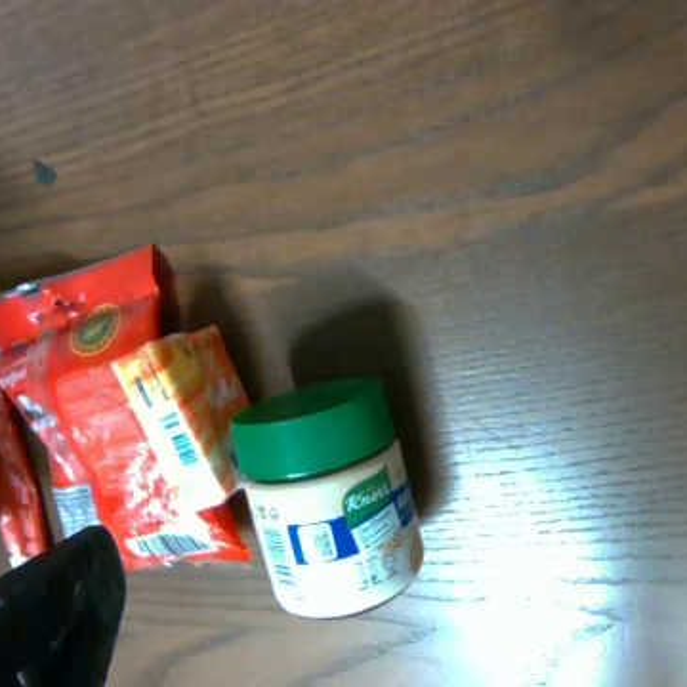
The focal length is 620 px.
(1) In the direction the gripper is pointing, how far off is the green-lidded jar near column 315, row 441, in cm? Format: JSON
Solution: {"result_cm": 12.3}
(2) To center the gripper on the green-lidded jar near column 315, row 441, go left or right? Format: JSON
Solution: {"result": "left"}
